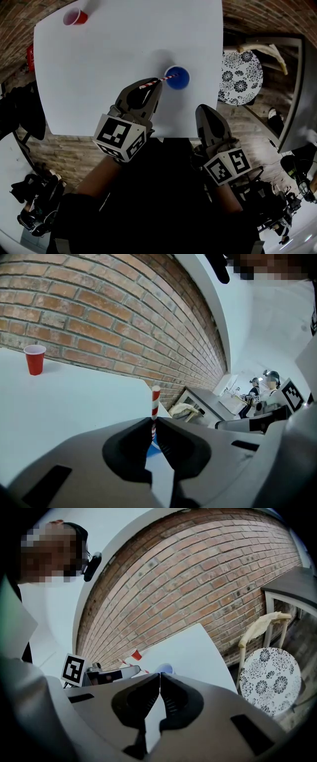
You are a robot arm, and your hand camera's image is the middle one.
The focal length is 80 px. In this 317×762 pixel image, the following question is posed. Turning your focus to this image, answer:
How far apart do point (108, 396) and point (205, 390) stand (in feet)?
5.177

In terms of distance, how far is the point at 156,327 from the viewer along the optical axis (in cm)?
40.9

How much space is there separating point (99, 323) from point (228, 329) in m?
0.989

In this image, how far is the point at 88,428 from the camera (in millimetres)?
147

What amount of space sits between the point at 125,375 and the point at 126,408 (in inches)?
9.79

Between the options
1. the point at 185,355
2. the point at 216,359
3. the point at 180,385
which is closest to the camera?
the point at 185,355

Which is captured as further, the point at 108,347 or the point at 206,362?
the point at 206,362

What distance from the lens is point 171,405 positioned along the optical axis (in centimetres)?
108.7

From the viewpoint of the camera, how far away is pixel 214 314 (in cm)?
50.9

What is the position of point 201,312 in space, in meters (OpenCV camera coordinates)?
(0.341, -0.518, 0.512)

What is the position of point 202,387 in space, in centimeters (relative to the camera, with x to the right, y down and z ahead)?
(80.2, 12.3, 146.6)

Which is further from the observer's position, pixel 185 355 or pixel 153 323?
pixel 185 355

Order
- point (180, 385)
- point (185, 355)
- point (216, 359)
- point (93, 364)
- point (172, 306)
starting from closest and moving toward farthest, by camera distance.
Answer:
1. point (93, 364)
2. point (172, 306)
3. point (185, 355)
4. point (180, 385)
5. point (216, 359)

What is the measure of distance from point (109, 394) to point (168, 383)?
552 millimetres

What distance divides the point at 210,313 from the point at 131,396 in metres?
0.897

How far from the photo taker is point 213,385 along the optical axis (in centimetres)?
199.4

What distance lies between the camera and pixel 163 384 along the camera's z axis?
73.3cm

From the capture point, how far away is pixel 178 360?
662 millimetres

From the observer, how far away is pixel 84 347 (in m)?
0.273

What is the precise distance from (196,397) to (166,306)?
2.824 ft

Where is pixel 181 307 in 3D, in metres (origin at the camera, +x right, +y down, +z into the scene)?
(0.149, -0.445, 0.410)

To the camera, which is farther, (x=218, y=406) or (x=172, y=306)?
(x=218, y=406)

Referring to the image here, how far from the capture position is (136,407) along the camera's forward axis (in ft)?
0.993
